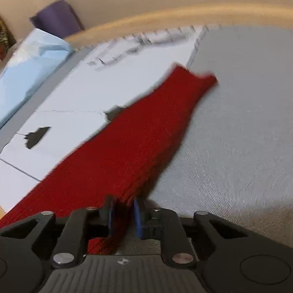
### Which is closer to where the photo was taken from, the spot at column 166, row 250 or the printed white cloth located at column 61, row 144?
The nearer one is the spot at column 166, row 250.

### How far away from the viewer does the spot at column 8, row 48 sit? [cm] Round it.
That's 90 centimetres.

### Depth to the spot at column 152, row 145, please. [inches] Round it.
It's roughly 8 inches from the lens.

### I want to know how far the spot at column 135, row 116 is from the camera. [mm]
251 millimetres.

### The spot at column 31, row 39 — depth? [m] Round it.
It's 0.55 metres away.

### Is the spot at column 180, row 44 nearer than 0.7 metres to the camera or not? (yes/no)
Yes.

